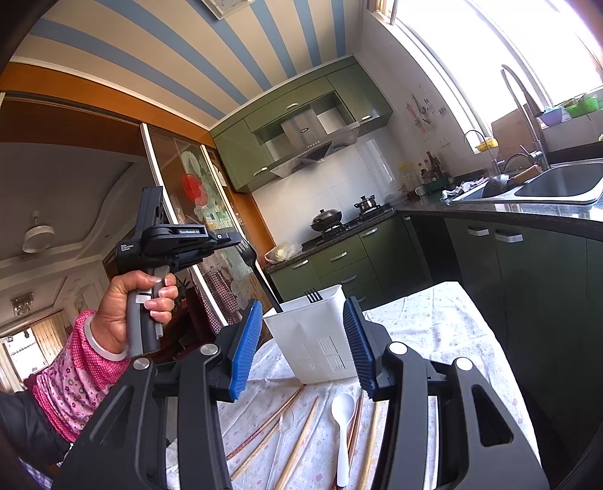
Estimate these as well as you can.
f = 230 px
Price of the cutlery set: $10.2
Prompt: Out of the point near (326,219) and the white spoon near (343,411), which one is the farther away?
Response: It would be the point near (326,219).

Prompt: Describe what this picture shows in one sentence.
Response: A kitchen with green cabinets is seen from behind a gripper's jaws, while a hand on the left holds another gripper near a cloth-covered table with utensils and a white container.

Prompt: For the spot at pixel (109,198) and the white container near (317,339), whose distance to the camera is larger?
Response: The spot at pixel (109,198).

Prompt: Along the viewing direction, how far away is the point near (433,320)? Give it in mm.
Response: It's roughly 386 millimeters from the lens.

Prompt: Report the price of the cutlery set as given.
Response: The cutlery set costs $10.2.

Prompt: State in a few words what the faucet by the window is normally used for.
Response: Supplying water for washing

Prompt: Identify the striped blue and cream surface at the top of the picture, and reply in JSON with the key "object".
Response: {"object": "ceiling"}

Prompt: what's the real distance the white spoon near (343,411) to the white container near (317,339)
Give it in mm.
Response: Somewhere around 128 millimeters.

